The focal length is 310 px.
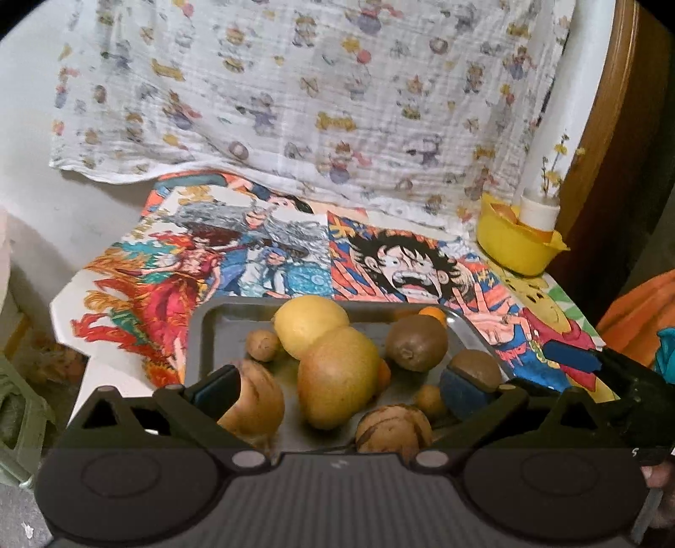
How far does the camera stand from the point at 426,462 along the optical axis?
2.24 inches

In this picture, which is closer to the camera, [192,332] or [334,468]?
[334,468]

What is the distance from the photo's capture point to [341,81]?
430 mm

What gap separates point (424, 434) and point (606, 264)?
777mm

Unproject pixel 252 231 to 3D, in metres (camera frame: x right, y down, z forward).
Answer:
(-0.121, -0.083, 0.413)

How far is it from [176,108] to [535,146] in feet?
2.408

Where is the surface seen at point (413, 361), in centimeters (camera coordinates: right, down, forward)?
(6.3, 6.0, 26.1)

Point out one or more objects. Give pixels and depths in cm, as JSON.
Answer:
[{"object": "yellow-brown pear", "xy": [337, 381], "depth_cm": 19.1}, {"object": "metal tray", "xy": [202, 337], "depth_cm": 23.6}, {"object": "lemon-yellow fruit", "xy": [310, 324], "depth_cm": 23.7}]

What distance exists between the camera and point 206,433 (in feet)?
0.214

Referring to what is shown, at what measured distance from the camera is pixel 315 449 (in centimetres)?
19.8

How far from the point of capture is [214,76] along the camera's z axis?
39.3 cm

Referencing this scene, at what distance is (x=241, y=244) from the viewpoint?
0.376m

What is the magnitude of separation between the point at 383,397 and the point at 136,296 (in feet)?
0.786

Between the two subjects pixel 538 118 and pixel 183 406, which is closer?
pixel 183 406

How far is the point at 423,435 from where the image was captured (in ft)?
0.582

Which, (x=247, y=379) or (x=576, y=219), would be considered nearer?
(x=247, y=379)

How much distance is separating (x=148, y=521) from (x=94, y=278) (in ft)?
0.834

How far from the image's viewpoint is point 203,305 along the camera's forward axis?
0.264m
